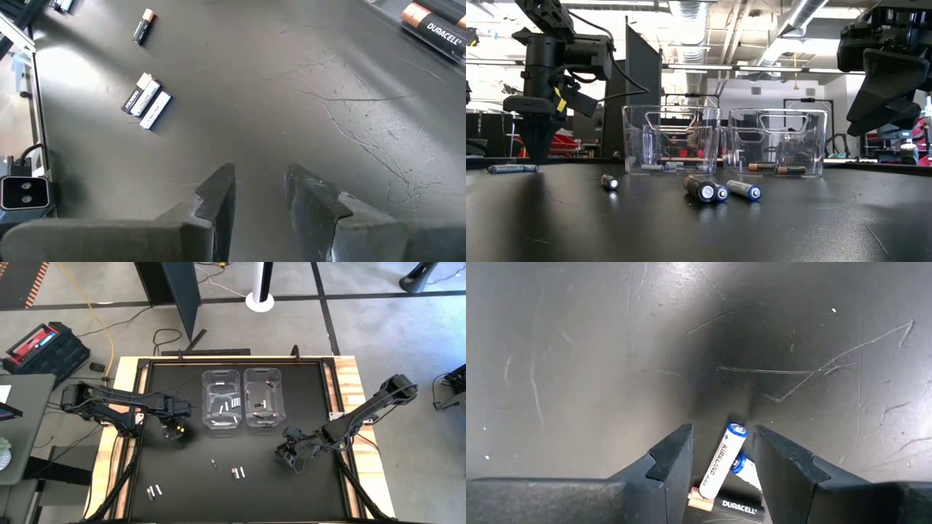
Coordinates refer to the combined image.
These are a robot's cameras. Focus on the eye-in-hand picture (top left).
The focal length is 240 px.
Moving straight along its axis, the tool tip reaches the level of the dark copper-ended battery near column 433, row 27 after 0.057 meters.
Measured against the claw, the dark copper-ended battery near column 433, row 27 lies right.
